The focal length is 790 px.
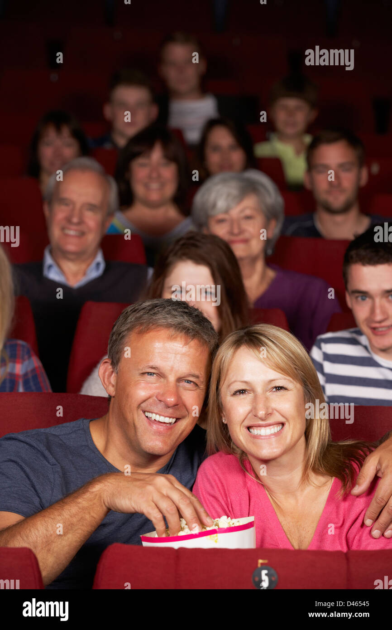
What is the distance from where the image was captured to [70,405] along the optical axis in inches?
48.5

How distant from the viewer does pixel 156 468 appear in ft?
3.70

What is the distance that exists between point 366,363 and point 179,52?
6.05 ft

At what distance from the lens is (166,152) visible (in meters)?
2.33

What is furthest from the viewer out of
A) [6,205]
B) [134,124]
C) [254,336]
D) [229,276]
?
[134,124]

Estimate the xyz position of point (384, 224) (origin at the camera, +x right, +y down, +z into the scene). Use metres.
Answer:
(0.44, -0.21, 1.85)

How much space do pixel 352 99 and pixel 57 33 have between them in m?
1.39

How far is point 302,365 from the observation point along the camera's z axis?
1062mm

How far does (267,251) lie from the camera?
2002 mm

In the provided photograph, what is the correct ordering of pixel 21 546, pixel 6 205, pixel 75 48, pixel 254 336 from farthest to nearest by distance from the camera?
pixel 75 48, pixel 6 205, pixel 254 336, pixel 21 546

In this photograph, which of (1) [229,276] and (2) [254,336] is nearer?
(2) [254,336]

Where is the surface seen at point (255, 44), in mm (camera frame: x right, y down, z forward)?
(260, -1188, 3480)

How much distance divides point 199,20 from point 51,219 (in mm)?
2161

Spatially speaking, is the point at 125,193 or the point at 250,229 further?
the point at 125,193

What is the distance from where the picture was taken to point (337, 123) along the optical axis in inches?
130

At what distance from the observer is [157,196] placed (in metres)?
2.32

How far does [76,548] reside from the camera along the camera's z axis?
3.02ft

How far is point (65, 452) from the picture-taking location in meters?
1.10

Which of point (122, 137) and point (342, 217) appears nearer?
point (342, 217)

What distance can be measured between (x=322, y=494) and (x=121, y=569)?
39cm

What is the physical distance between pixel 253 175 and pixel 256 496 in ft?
3.80

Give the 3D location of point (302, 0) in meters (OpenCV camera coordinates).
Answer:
(0.51, -1.51, 3.81)

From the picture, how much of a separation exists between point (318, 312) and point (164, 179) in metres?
0.70
